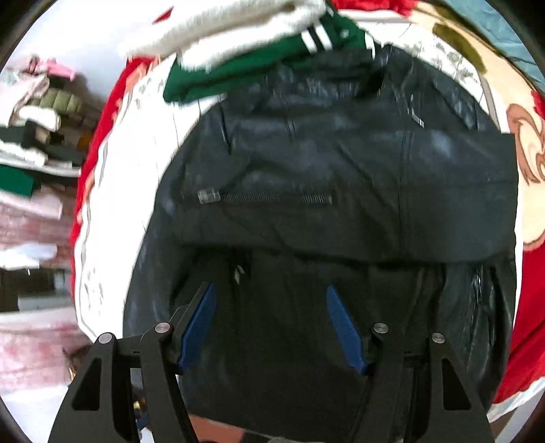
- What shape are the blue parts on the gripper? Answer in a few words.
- Narrow, slanted strips
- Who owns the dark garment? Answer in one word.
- Unknown
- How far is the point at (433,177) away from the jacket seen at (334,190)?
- Roughly 12.2 cm
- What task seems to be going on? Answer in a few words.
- Folding clothes
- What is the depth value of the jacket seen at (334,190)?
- Roughly 21.8 cm
